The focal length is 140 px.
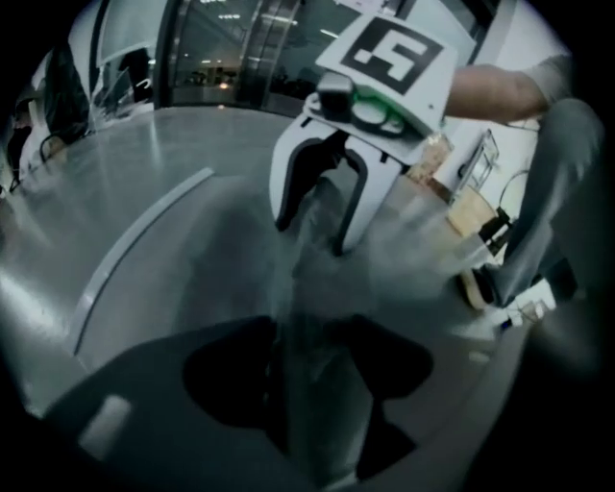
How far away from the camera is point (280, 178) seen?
11.7 cm

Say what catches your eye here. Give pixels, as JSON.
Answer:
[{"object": "cardboard box", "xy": [470, 213]}]

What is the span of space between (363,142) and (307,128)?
47 millimetres

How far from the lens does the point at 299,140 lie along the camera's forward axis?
0.335 ft

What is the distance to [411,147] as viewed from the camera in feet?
0.247

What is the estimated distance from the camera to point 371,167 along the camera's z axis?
91 millimetres

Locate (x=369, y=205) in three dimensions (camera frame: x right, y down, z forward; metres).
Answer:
(0.045, -0.030, 0.101)

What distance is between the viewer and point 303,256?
0.123 metres

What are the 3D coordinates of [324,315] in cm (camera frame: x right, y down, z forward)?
(1.2, 5.3, 10.3)

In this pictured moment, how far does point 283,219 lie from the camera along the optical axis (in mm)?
129

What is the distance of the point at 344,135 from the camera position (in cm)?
9.8

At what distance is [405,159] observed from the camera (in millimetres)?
80

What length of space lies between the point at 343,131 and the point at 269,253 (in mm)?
116

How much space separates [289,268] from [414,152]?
0.425ft
